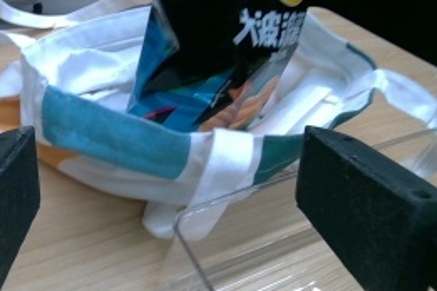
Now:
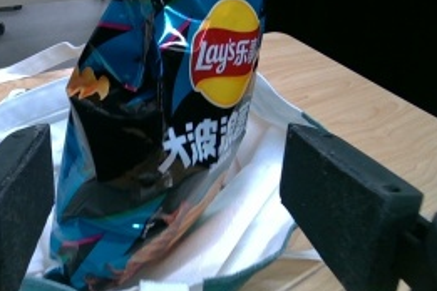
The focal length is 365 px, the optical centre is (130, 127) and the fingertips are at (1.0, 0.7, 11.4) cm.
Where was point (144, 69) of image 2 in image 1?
out of view
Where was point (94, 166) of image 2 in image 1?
[177, 41]
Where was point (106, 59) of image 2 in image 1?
out of view
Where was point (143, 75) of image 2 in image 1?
out of view
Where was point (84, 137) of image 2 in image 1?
[167, 22]
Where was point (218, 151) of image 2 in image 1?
[278, 43]
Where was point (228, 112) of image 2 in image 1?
[290, 10]
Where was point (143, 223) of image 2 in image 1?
[214, 92]
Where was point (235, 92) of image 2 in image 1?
out of view
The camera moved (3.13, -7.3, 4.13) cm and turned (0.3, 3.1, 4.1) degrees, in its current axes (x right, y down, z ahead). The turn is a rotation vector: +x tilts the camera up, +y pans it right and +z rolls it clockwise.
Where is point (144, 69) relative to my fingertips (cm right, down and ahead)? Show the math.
Same point in image 1: out of view, so can't triangulate
Depth by eye ≈ 17.3 cm
Right of the camera = (x - centre x) × depth / focal length = (144 - 130) × 17.3 / 365 = 0.7 cm
Down from the camera = (y - centre y) × depth / focal length = (69 - 127) × 17.3 / 365 = -2.7 cm
From the fingertips = (right, down, depth) - fingertips = (0.7, -2.7, 17.3) - (1.0, 0.7, 11.4) = (-0.3, -3.4, 5.9) cm
Between the fingers? no
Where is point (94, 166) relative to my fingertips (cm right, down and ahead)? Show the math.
Same point in image 1: (177, 41)
Lens distortion: small
With the camera's turn undone = (177, 41) rotated by (-0.3, -3.1, -4.1) degrees = (151, 41)
Disparity in y = 41 - 166 = -125 px
Pixels from centre = 41 - 127 = -86 px
Depth = (focal length × move down - pixels from centre × move ahead) / disparity = (365 × (-7.3) - (-86) × 4.13) / (-125) = (-2664.5 - (-355.18)) / (-125) = -2309.32 / (-125) = 18.5 cm
Right of the camera = (x - centre x) × depth / focal length = (94 - 130) × 18.5 / 365 = -1.8 cm
Down from the camera = (y - centre y) × depth / focal length = (166 - 127) × 18.5 / 365 = 2.0 cm
From the fingertips = (right, down, depth) - fingertips = (-1.8, 2.0, 18.5) - (1.0, 0.7, 11.4) = (-2.8, 1.3, 7.1) cm
Between the fingers? no
